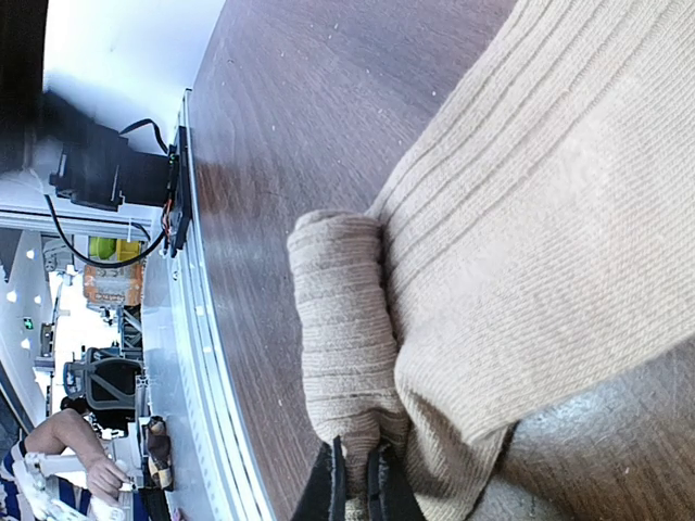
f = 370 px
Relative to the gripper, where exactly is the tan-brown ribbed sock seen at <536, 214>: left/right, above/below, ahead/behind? Head 3.3 cm right, 6.9 cm up and 0.0 cm back.
